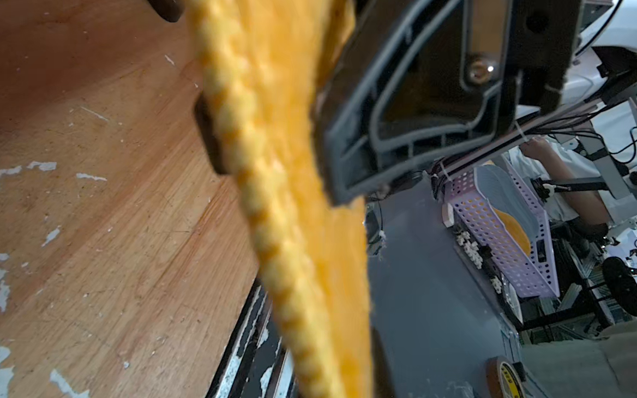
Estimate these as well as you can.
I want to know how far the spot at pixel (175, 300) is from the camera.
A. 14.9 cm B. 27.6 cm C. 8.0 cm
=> B
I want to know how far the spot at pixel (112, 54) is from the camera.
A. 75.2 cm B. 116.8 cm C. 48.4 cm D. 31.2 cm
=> D
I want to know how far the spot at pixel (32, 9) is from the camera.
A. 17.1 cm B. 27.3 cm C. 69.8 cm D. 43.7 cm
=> B
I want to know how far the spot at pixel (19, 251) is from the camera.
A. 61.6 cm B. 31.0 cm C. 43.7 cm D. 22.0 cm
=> D
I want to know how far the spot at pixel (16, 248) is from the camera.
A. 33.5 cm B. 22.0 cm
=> B
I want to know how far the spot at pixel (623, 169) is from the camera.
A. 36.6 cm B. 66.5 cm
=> B
